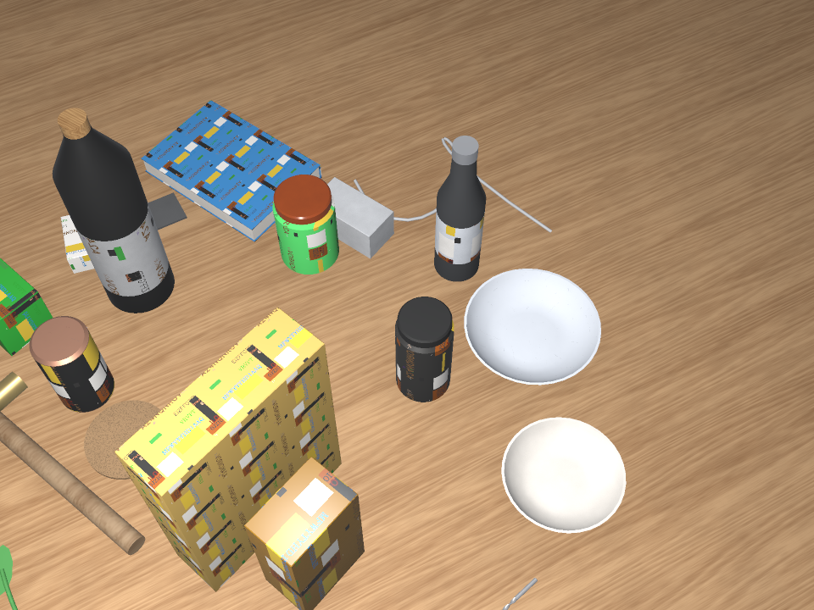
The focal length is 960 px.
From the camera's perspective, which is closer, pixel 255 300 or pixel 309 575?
pixel 309 575

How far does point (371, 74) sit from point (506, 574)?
2.603ft

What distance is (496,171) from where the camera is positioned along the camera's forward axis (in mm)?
1374

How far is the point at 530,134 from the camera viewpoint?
1413mm

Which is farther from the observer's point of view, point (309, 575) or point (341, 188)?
point (341, 188)

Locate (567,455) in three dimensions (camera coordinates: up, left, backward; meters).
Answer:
(-0.177, -0.189, -1.132)

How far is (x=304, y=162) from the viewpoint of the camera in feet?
4.422

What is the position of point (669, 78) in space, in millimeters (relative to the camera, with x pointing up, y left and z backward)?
(347, -402, -1476)

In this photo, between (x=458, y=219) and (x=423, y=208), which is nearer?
(x=458, y=219)

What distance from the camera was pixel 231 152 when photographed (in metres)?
1.358

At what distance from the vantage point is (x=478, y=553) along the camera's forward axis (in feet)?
3.517

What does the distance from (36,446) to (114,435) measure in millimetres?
88

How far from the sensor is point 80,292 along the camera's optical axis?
4.139 ft

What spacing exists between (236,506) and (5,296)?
43.8 cm

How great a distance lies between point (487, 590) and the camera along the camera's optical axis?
105.0 centimetres

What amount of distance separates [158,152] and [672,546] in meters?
0.855

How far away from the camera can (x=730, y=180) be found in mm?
1366
